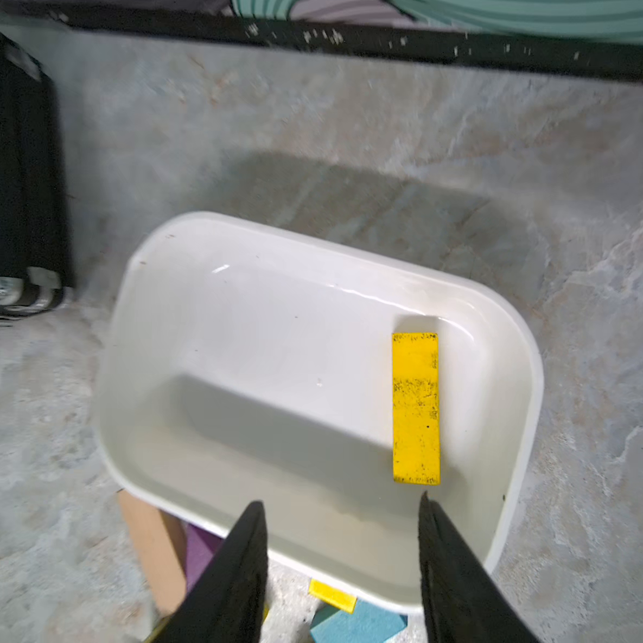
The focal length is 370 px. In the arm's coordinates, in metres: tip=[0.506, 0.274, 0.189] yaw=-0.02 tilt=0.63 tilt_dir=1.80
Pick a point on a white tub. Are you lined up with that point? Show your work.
White tub: pixel (284, 359)
Where the gripper would land if lowered straight down: (377, 426)
Error right in the image ~ -0.068 m
Error up in the image ~ 0.043 m
Image right, in the arm's axes = (cos(yaw), sin(yaw)) = (cos(-0.02), sin(-0.02)) = (1.000, -0.020)
Image up, in the arm's axes = (-sin(yaw), cos(yaw)) = (0.020, 1.000)
Move = error right * image right + error up * image up = -0.068 * (1.000, -0.020) + 0.043 * (0.020, 1.000) = (-0.067, 0.044) m
Goal = tip + move = (0.506, 0.274) + (-0.067, 0.044) = (0.439, 0.318) m
Length of the move = sqrt((-0.067)**2 + 0.044**2) = 0.080 m
Lined up (within 0.02 m)? 0.080 >= 0.02, so no
